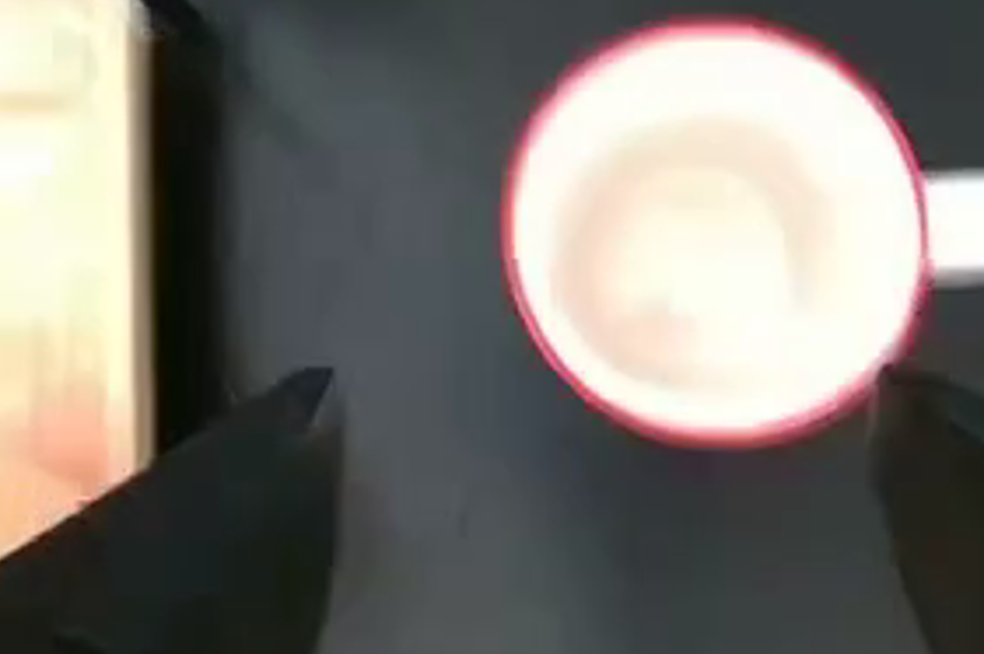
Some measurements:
> For a two-finger grasp, how wide is the white mug?
0.09 m
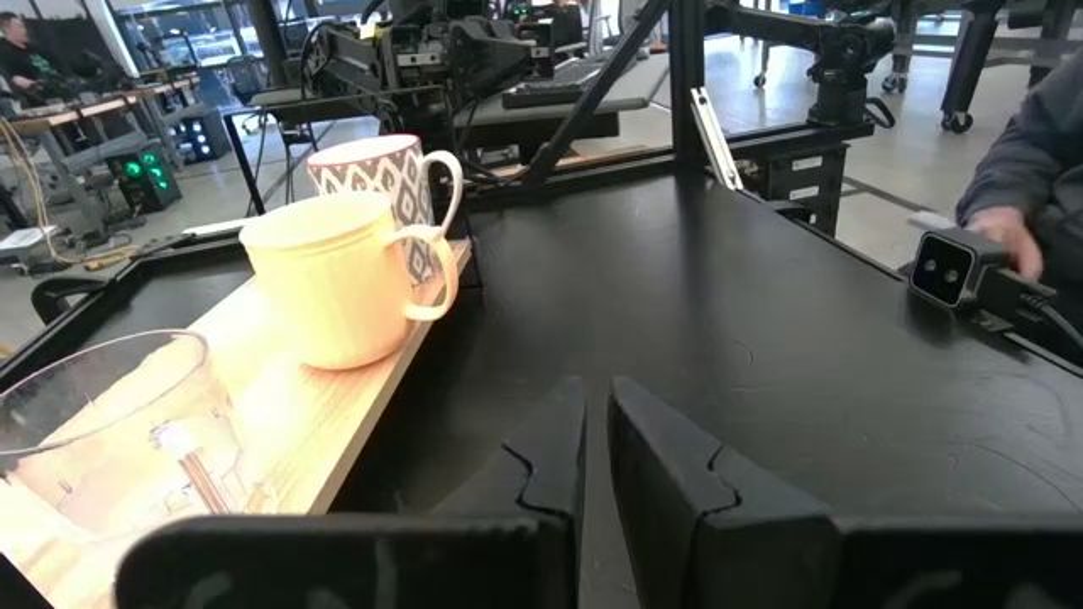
> For a two-finger grasp, how wide is the yellow mug?
0.11 m
